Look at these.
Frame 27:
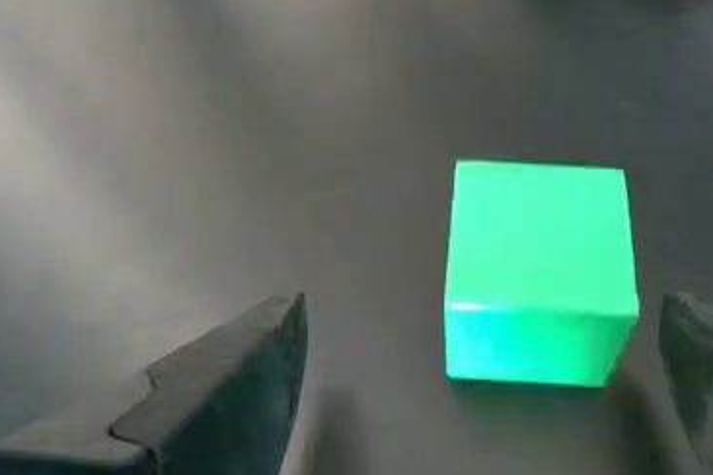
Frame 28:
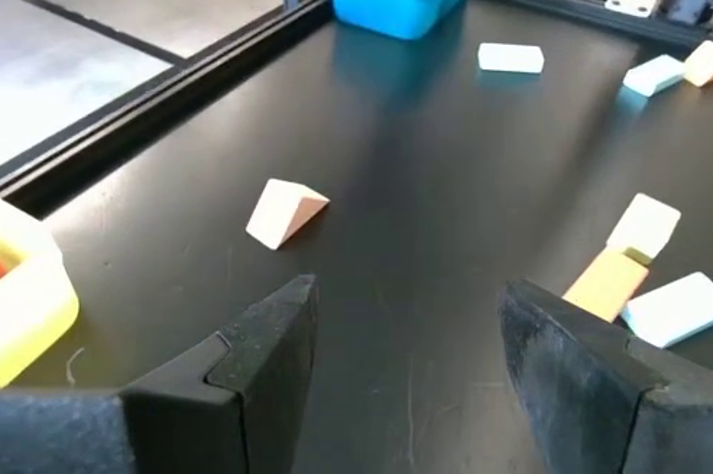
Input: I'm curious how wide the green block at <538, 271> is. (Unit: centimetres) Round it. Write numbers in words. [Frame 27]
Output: Three centimetres.
